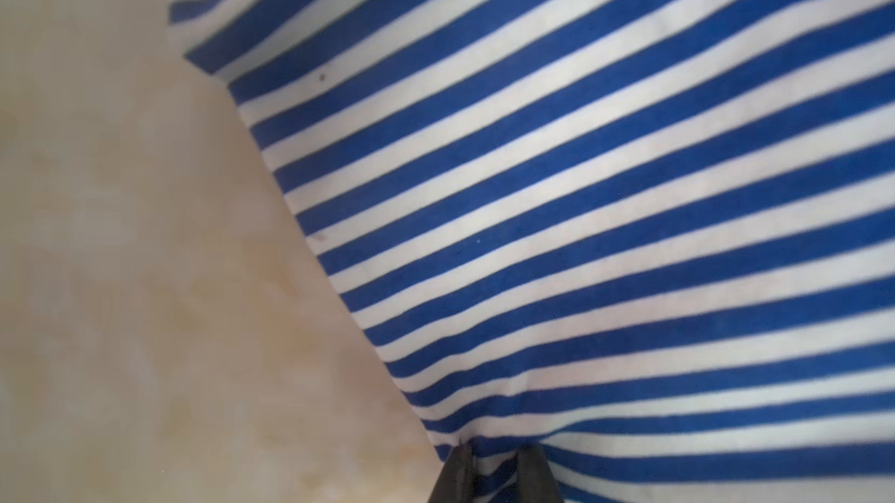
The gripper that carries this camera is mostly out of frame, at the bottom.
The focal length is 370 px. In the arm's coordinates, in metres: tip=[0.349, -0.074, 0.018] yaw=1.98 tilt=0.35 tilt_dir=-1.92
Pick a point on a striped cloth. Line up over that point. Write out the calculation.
Striped cloth: at (643, 178)
Going straight down, the gripper lands at: (484, 476)
Gap right in the image: about 0.032 m
Gap up in the image: about 0.070 m
Image right, in the arm's axes = (cos(yaw), sin(yaw)) = (cos(1.98), sin(1.98)) = (-0.398, 0.917)
Image up, in the arm's axes = (-sin(yaw), cos(yaw)) = (-0.917, -0.398)
Move = gap right * image right + gap up * image up = 0.032 * (-0.398, 0.917) + 0.070 * (-0.917, -0.398) = (-0.077, 0.001) m
Goal = tip + move = (0.349, -0.074) + (-0.077, 0.001) = (0.272, -0.073) m
Distance to move = sqrt((-0.077)^2 + 0.001^2) = 0.077 m
Lined up to begin with (within 0.02 m)? 0.077 >= 0.02, so no
